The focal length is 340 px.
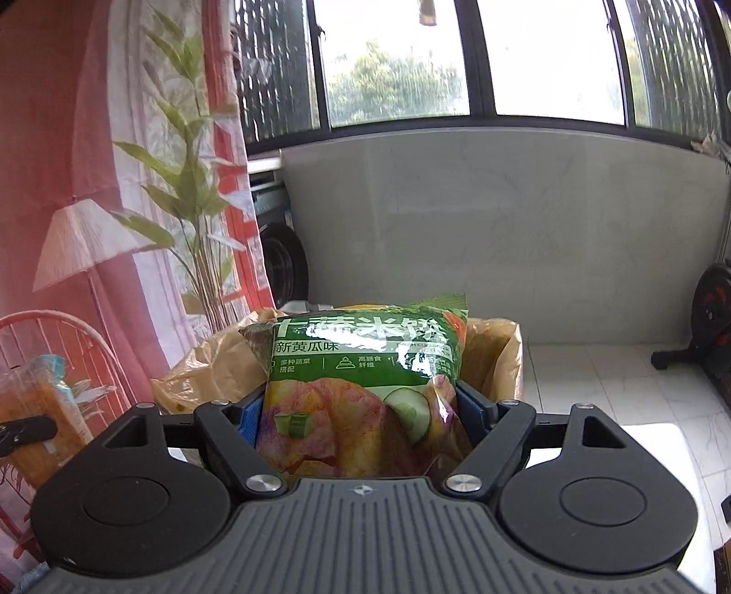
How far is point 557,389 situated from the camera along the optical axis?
1178 millimetres

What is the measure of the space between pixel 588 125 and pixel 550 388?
3.775 ft

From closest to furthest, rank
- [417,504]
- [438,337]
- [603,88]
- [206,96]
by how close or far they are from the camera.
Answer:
[417,504], [438,337], [206,96], [603,88]

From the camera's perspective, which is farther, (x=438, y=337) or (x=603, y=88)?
(x=603, y=88)

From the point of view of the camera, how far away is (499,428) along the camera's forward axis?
7.7 cm

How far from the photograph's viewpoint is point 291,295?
1478 millimetres

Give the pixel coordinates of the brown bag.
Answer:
(219, 361)

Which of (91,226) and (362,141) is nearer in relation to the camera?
(91,226)

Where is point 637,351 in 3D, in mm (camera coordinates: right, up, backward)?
(1345, -242, -1266)

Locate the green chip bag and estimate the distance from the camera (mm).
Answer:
(366,366), 117 mm

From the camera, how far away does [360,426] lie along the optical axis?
10.2cm

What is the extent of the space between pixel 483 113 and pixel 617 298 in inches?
41.56

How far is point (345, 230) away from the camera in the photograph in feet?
5.06

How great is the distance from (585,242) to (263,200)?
1379mm

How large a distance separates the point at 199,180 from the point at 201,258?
7.11 inches

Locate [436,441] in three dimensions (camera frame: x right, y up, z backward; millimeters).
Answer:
(24, -45, -103)

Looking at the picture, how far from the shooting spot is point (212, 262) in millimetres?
745

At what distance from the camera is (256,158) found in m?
1.38

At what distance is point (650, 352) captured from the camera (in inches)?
48.07
